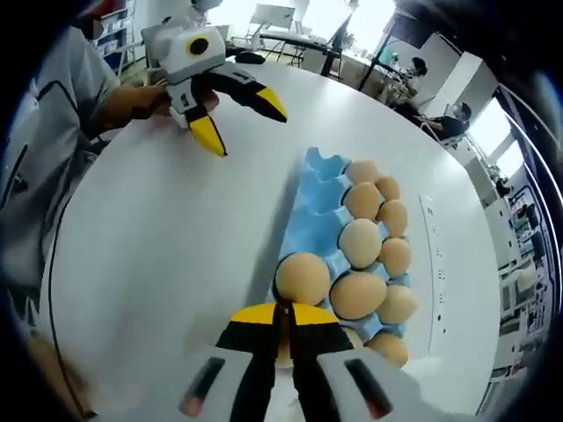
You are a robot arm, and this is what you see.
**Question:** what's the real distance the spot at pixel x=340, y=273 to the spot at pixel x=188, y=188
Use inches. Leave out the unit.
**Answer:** 7.1

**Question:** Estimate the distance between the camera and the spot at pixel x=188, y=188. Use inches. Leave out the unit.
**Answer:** 7.5

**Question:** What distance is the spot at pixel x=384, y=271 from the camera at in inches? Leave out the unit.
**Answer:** 6.1

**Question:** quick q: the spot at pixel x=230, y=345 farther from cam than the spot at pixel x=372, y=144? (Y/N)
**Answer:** N

